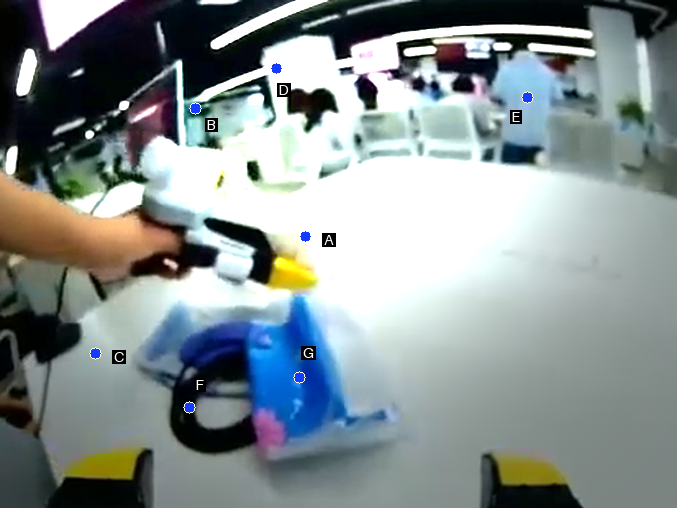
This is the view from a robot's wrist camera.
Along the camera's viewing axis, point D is 4.7 meters out.
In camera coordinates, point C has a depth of 0.4 meters.
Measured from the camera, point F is 0.3 meters away.
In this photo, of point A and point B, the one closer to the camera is point A.
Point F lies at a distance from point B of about 5.5 meters.
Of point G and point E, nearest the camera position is point G.
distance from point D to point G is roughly 5.5 meters
